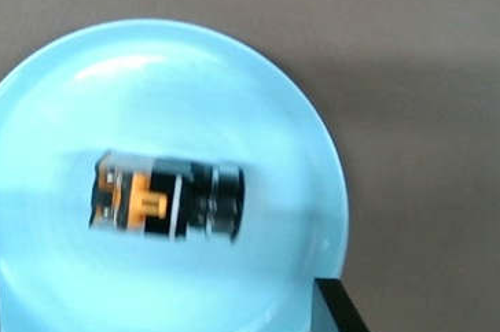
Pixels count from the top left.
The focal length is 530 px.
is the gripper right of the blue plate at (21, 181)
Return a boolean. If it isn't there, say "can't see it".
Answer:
true
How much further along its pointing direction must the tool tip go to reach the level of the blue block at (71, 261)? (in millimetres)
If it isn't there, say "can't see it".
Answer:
can't see it
